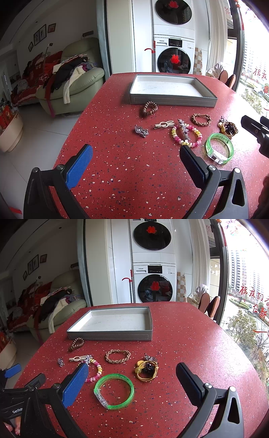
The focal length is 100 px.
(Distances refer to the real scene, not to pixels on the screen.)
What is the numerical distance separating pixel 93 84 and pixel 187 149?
104.4 cm

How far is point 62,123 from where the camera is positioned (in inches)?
43.28

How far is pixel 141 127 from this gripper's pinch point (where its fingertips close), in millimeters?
96

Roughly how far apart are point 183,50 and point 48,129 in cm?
211.1

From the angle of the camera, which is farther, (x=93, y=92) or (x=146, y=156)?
(x=93, y=92)

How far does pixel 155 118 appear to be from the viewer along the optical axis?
0.257m

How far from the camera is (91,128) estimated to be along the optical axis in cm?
24.5

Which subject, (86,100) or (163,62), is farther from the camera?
(163,62)

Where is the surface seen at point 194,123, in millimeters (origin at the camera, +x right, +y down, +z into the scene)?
(147, 21, 231)

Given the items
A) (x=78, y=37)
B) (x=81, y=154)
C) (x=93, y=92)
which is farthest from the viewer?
(x=78, y=37)

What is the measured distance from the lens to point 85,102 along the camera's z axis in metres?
1.027

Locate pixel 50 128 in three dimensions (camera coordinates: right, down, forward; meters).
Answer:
(-1.137, 0.172, 1.034)

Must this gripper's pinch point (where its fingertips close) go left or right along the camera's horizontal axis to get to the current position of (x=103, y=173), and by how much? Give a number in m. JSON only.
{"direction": "left", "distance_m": 0.056}

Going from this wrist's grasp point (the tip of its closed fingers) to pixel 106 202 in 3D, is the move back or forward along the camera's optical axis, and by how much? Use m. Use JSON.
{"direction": "back", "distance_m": 0.020}

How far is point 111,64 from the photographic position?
110.9 cm

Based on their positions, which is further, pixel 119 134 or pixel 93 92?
pixel 93 92

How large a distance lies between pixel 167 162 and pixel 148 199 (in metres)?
0.072

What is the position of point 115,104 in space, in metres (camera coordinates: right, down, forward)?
(-0.065, -0.032, 0.322)

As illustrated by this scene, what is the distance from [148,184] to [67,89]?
3.595ft

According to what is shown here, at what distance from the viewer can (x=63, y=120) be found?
3.762ft

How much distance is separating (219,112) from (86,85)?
1031 millimetres

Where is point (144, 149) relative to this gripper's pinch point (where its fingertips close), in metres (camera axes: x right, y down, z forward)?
(0.017, 0.029, 0.058)

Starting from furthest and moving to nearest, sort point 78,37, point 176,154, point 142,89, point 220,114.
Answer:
point 78,37 > point 142,89 > point 220,114 > point 176,154

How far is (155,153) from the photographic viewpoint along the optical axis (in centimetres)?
17.9

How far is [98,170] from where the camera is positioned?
6.12 inches

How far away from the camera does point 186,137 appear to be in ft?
0.623

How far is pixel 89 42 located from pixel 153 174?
1.792 meters
